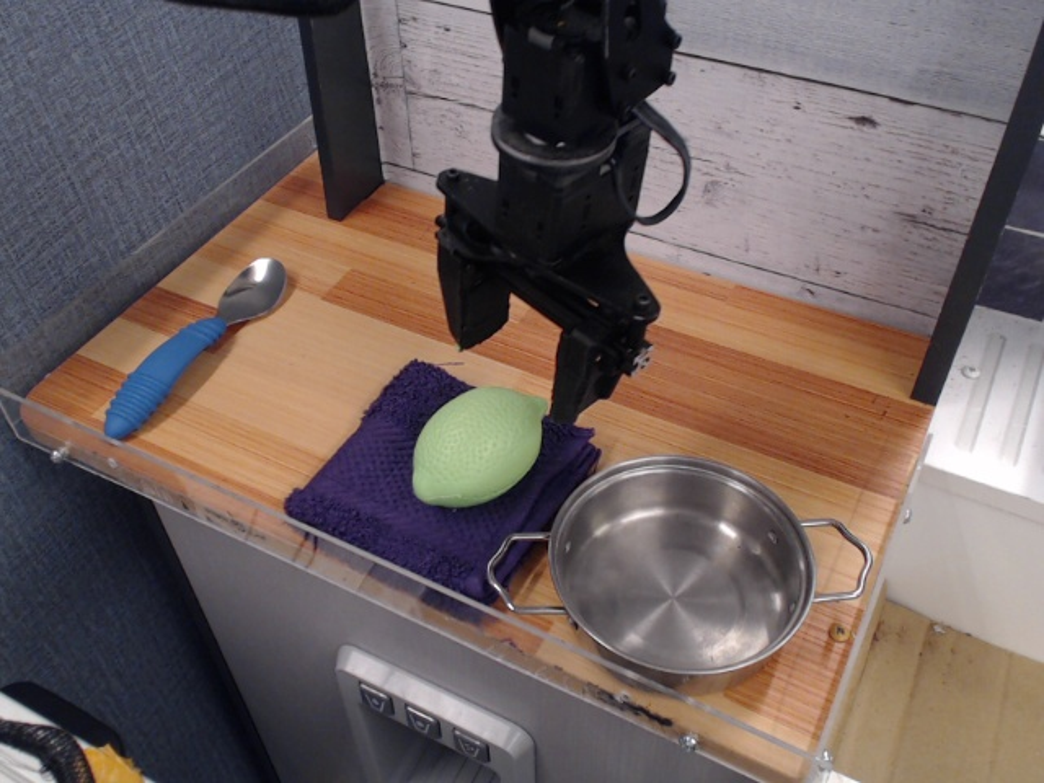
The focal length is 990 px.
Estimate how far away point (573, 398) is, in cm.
35.4
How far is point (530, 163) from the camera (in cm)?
30.2
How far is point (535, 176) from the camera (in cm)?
31.4
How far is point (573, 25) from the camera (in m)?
0.29
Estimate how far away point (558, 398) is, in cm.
36.2
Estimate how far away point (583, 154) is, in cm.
30.1
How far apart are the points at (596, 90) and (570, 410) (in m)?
0.12
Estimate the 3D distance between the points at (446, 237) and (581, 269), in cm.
6.0
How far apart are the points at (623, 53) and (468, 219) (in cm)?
10.4
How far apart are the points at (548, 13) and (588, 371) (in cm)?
11.6
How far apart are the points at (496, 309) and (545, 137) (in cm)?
10.7
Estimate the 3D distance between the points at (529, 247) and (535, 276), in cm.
2.5
